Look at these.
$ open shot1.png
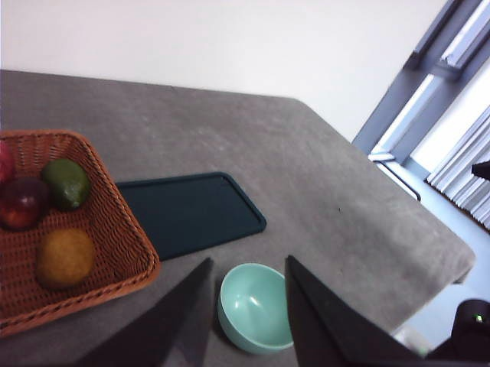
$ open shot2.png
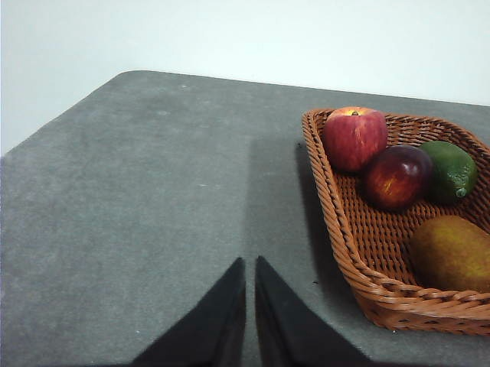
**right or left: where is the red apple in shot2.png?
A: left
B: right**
B: right

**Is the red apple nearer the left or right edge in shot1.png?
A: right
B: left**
B: left

